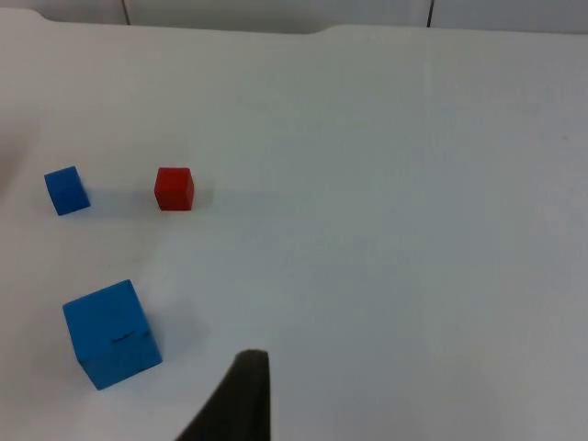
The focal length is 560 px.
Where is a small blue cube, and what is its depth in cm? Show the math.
Pixel: (67, 189)
Edge pixels: (60, 169), (73, 211)
Size in the image = sqrt((73 - 60)**2 + (211 - 169)**2) = 44 px
True size ~ 4.0 cm
Depth = focal length * true size / size in the image = 560 * 4.0 / 44 = 50.9 cm
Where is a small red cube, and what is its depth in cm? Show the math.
Pixel: (175, 187)
Edge pixels: (174, 167), (174, 210)
Size in the image = 210 - 167 = 43 px
True size ~ 4.0 cm
Depth = focal length * true size / size in the image = 560 * 4.0 / 43 = 52.1 cm
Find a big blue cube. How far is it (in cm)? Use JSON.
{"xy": [111, 334], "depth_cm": 38.4}
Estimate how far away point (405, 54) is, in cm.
68.1
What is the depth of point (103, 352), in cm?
37.9
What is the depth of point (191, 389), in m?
0.407
